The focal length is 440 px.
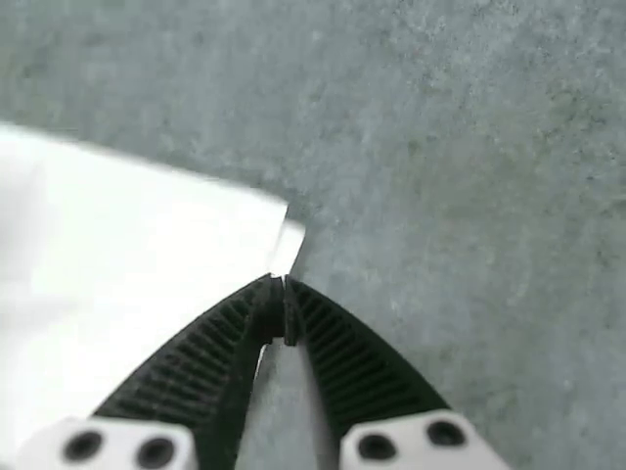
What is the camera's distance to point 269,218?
19.7cm

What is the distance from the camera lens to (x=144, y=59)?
183 mm

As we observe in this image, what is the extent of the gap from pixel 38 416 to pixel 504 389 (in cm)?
22.3

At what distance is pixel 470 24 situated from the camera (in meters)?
0.193

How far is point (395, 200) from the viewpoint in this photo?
0.668 ft

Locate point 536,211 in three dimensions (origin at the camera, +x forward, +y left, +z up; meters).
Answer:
(0.210, -0.102, 0.011)

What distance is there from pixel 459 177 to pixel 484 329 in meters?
0.076

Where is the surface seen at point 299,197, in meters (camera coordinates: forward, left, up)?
(0.201, 0.010, 0.017)

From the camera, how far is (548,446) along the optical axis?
0.233 m

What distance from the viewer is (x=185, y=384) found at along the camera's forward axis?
8.9 centimetres

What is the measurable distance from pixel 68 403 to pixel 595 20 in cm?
29.2

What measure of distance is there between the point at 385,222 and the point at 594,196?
0.100m

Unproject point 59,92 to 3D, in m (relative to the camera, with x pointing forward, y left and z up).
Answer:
(0.183, 0.108, 0.059)

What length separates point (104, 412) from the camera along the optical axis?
0.082 metres

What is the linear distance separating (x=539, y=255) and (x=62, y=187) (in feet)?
0.714

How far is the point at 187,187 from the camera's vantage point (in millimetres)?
192

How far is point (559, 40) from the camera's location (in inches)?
7.73

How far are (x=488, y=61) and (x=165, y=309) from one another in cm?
18.1
